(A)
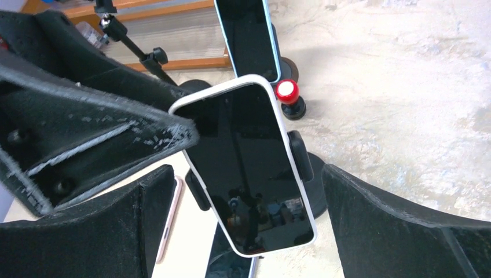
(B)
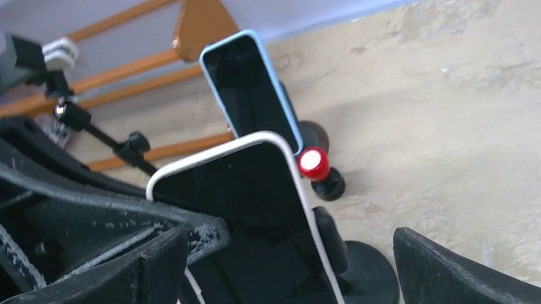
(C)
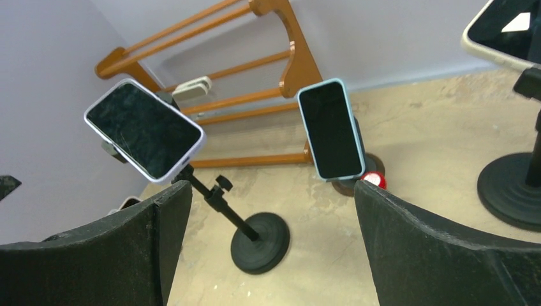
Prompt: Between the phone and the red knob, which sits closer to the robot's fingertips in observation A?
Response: The phone.

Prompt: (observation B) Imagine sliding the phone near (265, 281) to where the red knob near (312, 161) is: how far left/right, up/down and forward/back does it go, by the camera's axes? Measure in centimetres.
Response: Right: 3.5cm; up: 8.7cm; forward: 20.0cm.

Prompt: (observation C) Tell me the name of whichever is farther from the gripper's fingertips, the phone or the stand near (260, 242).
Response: The stand.

